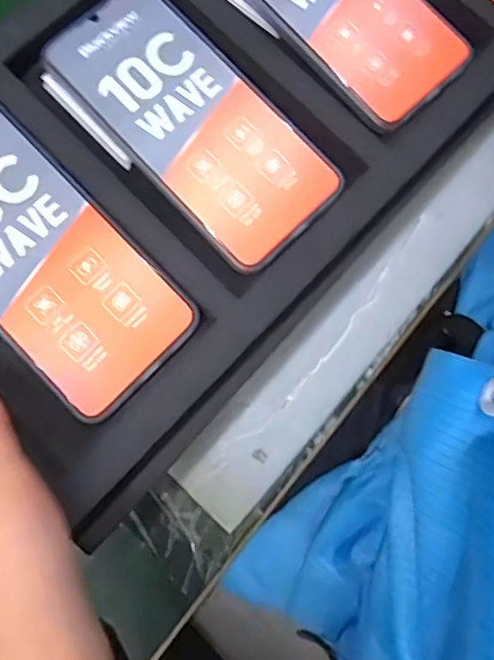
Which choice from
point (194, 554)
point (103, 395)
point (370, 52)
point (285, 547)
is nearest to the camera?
point (103, 395)

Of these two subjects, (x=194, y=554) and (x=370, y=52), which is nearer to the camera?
(x=370, y=52)

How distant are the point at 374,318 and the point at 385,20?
20.3 cm

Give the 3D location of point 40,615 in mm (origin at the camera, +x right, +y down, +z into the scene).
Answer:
(-80, 106, 229)

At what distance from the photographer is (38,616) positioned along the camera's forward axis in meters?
0.229

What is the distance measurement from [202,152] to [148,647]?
0.957 ft

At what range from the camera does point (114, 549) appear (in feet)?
1.259

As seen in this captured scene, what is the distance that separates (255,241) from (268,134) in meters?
0.062

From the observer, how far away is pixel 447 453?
0.331m

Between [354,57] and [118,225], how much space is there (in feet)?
0.553

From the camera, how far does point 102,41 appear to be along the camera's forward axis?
28.8 cm

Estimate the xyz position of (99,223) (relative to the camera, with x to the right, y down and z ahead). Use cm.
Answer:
(-7.8, -5.6, 28.2)

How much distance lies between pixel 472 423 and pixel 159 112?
243 millimetres

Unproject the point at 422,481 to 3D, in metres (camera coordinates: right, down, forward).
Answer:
(0.098, 0.082, 0.338)

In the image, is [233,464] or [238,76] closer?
[238,76]

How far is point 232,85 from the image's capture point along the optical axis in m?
0.296

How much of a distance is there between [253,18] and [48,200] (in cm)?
16.8

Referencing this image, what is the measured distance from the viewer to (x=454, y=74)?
0.311 metres

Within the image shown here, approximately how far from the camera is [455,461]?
326 mm

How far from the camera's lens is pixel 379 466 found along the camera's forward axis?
45.3 cm

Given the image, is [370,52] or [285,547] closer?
[370,52]

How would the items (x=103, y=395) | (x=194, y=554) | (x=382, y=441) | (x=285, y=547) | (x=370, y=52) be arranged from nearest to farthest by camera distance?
(x=103, y=395)
(x=370, y=52)
(x=194, y=554)
(x=382, y=441)
(x=285, y=547)

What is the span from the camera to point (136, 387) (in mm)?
284
